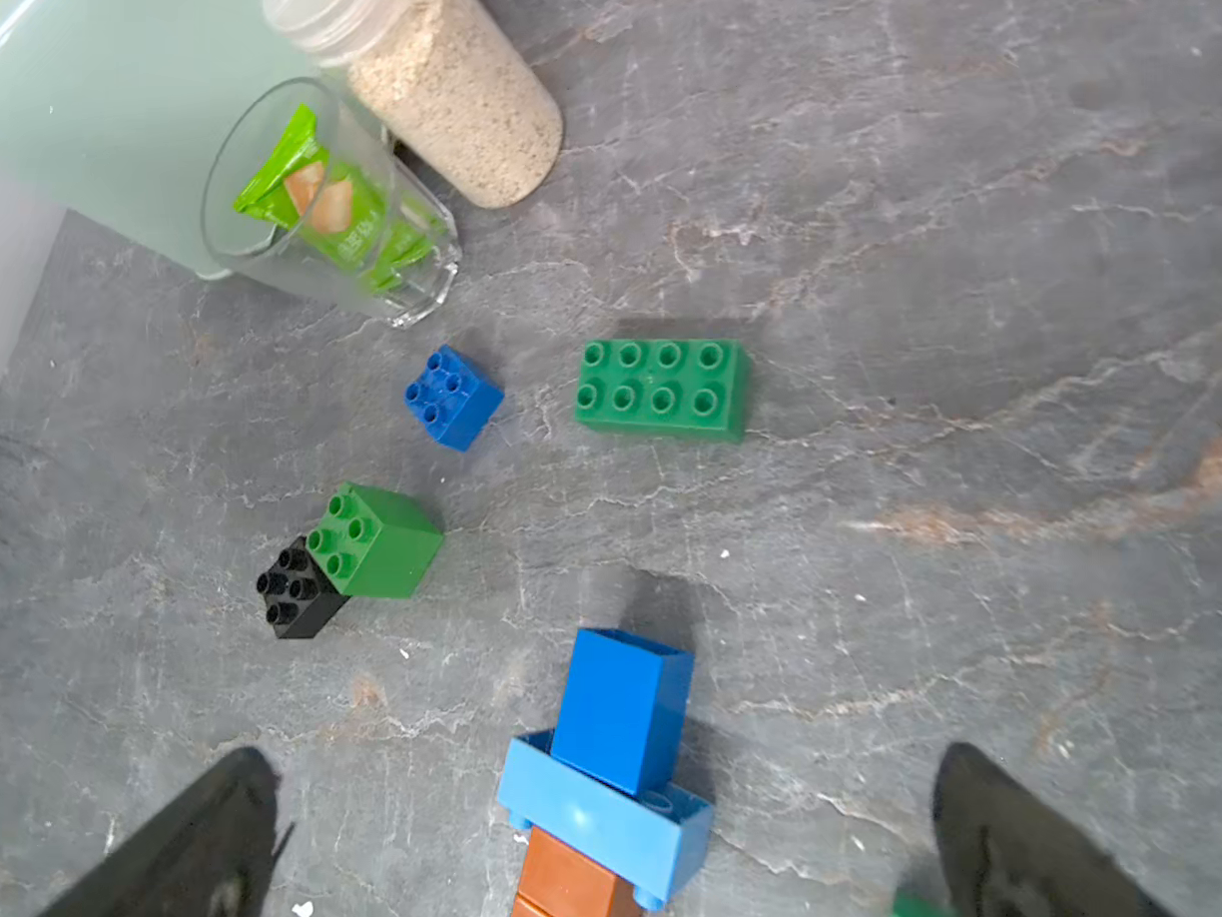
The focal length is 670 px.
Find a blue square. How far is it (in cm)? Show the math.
Pixel: (628, 686)
Endpoints: (563, 698), (682, 725)
Span in pixels = √((682 - 563)² + (725 - 698)²) = 122 px
Actual span ≈ 4.0 cm
Depth = focal length × actual span / span in pixels = 670 × 4.0 / 122 = 22.0 cm
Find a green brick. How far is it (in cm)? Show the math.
Pixel: (655, 387)
Endpoints: (579, 378), (745, 392)
Span in pixels = √((745 - 579)² + (392 - 378)²) = 167 px
Actual span ≈ 6.5 cm
Depth = focal length × actual span / span in pixels = 670 × 6.5 / 167 = 26.1 cm
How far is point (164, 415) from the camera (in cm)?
42.9
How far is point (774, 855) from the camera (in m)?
0.210
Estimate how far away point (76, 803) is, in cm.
36.6
